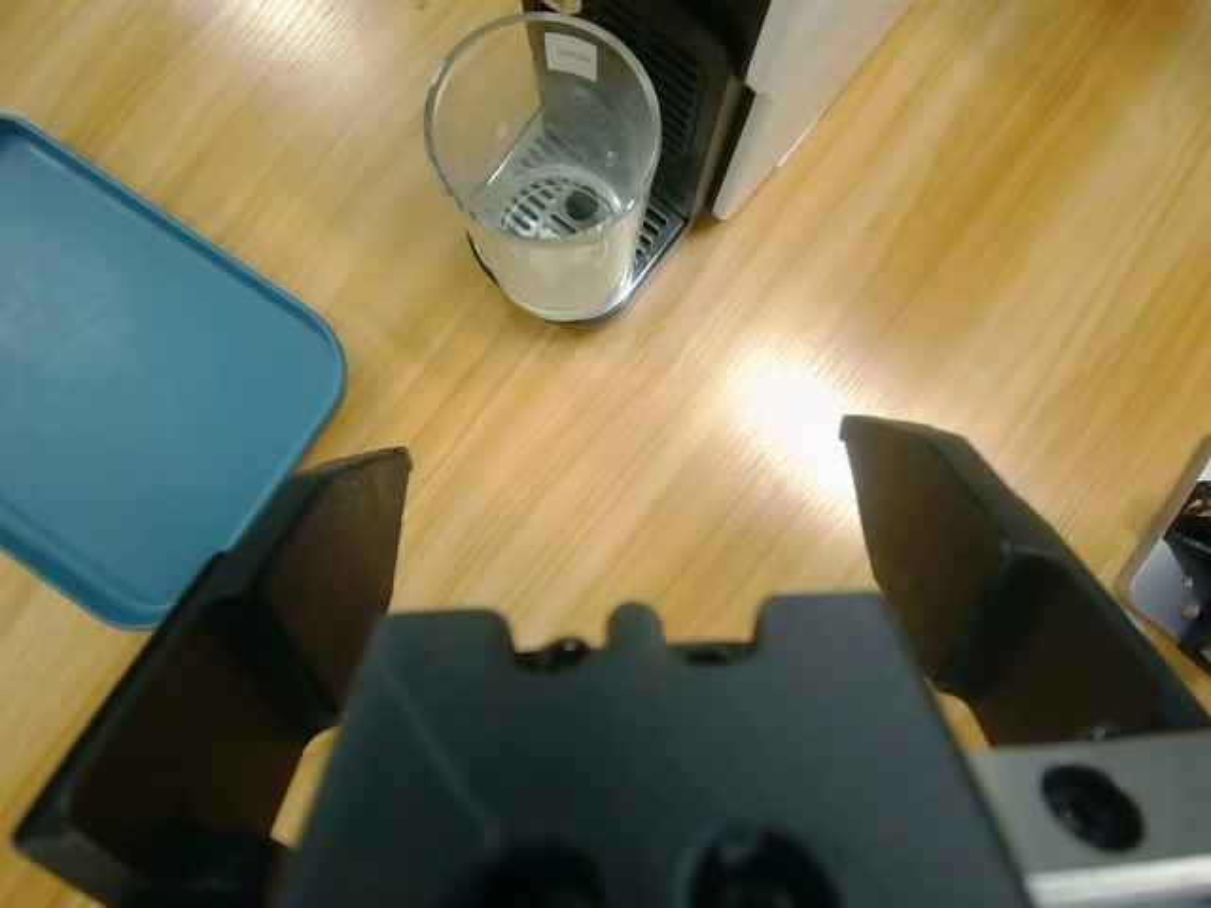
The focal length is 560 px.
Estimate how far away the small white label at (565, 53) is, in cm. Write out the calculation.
True size ≈ 1.7 cm
Edge pixels: (546, 48), (597, 62)
Size in the image = sqrt((597 - 546)^2 + (62 - 48)^2) = 53 px
Distance from the camera = focal length * true size / size in the image = 560 * 1.7 / 53 = 18.0 cm
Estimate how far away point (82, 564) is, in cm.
26.2
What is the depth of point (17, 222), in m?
0.27
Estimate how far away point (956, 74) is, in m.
0.29
